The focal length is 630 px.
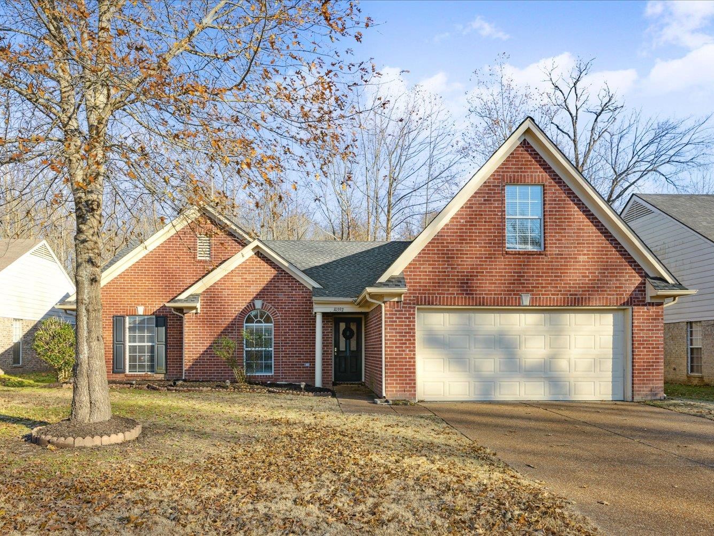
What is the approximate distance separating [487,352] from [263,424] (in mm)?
5853

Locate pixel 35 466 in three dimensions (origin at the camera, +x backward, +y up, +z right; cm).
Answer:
(-778, -241, -391)

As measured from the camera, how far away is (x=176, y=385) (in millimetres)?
17251

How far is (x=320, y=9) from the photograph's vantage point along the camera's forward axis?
9.15 metres

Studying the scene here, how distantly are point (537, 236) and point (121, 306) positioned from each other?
40.5 ft

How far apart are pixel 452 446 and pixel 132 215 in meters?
6.08

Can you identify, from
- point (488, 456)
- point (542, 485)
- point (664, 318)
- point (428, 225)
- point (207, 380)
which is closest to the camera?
point (542, 485)

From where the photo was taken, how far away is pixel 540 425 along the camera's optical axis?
1115cm

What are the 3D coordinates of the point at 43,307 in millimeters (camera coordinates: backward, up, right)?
(-26174, -1612, -12841)

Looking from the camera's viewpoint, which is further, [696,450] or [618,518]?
[696,450]

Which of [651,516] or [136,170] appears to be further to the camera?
[136,170]

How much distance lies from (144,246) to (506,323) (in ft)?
26.8

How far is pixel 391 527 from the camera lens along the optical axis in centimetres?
575

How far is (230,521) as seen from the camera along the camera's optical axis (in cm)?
588

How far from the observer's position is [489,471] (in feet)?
24.9

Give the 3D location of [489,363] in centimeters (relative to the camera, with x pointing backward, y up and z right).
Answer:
(-1456, -220, 305)

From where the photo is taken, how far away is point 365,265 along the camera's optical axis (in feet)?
67.7

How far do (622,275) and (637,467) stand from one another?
292 inches

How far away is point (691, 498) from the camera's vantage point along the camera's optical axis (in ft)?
21.8

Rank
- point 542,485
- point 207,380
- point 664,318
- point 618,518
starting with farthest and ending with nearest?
point 664,318, point 207,380, point 542,485, point 618,518

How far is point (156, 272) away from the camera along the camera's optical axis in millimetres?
19474

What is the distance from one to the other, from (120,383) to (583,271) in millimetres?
12955

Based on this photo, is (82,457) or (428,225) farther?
(428,225)
